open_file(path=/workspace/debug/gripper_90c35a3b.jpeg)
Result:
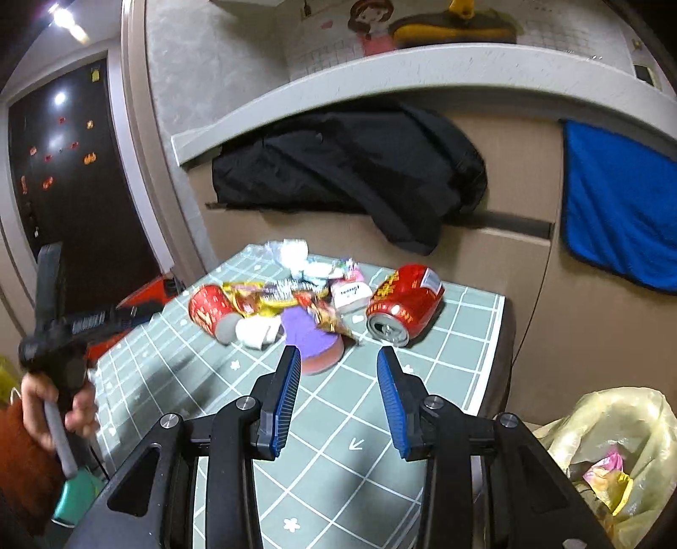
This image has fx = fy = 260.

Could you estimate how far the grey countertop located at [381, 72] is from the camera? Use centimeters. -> 23.6 centimeters.
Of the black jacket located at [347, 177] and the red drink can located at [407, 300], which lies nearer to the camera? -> The red drink can.
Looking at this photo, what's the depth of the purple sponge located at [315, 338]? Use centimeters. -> 28.8 centimeters.
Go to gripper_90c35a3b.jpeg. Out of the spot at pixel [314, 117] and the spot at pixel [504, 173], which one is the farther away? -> The spot at pixel [314, 117].
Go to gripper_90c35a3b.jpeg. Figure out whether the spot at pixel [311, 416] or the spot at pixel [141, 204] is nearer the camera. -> The spot at pixel [311, 416].
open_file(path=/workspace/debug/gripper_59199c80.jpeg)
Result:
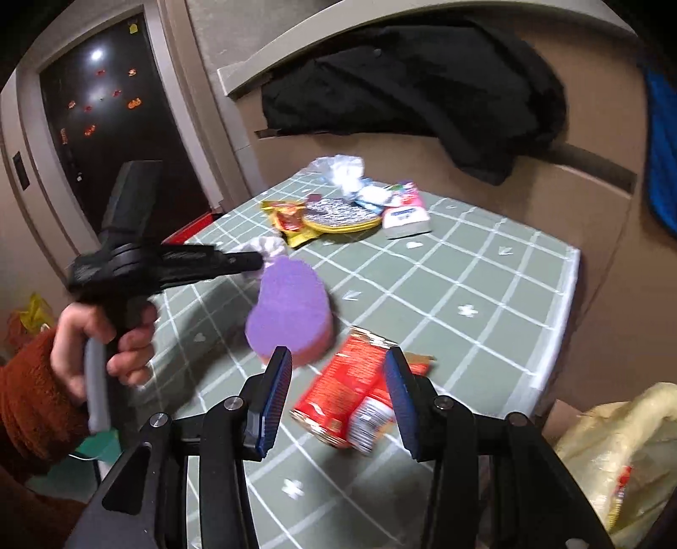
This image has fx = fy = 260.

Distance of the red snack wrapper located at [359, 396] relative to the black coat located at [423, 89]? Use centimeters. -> 34.7 centimeters.
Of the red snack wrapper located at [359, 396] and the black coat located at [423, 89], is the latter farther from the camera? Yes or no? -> Yes.
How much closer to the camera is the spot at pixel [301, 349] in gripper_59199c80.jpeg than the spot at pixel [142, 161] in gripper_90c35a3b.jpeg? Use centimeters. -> 40.8 centimeters.
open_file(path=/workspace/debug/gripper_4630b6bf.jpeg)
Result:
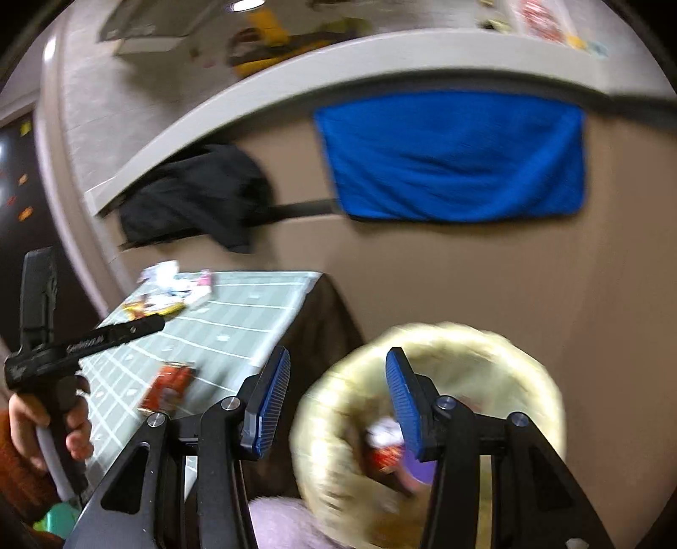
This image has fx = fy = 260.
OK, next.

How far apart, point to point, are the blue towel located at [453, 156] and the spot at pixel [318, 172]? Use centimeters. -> 18.5 centimeters.
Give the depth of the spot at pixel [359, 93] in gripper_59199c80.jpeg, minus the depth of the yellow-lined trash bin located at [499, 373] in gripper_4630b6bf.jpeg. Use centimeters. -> 9.7 centimeters.
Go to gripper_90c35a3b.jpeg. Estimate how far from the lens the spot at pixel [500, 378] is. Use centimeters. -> 26.6 centimeters.
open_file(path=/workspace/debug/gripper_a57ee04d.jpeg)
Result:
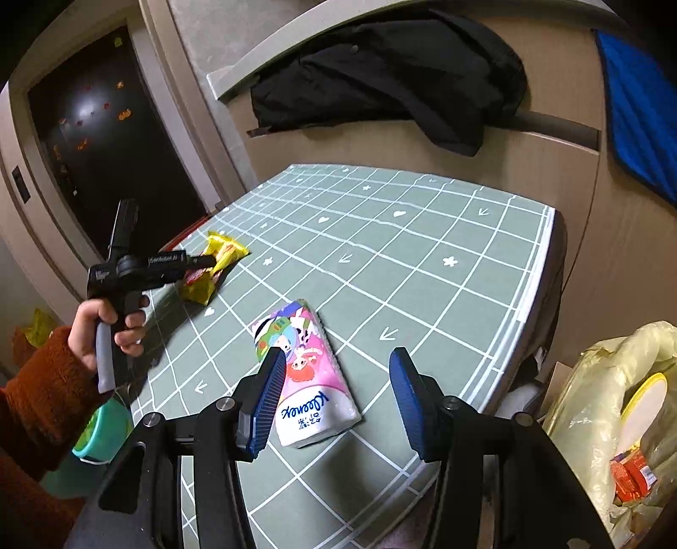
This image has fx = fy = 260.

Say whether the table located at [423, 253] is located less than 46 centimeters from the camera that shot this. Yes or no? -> Yes.
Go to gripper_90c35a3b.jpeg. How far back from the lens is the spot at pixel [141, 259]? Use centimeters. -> 170.6 centimeters.
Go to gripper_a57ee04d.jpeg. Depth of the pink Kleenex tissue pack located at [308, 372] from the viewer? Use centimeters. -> 16.5 centimeters.
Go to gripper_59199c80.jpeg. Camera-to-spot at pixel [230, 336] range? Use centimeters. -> 25.1 centimeters.
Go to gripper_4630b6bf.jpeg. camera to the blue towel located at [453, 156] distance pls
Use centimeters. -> 26.1 centimeters.
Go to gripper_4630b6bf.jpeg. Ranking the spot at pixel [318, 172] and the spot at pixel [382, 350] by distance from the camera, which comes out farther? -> The spot at pixel [318, 172].
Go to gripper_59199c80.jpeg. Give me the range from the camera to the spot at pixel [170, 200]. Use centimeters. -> 175.3 centimeters.
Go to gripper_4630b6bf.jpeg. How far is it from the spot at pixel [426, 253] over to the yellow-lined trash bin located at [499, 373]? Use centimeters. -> 20.0 centimeters.
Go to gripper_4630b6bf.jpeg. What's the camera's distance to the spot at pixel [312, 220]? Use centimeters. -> 39.3 centimeters.
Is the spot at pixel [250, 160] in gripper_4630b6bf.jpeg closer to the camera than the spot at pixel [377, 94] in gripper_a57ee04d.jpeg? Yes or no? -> No.
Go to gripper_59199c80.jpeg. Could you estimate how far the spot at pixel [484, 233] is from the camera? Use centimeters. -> 26.9 centimeters.
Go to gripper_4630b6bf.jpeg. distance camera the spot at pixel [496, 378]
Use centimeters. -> 21.8 centimeters.
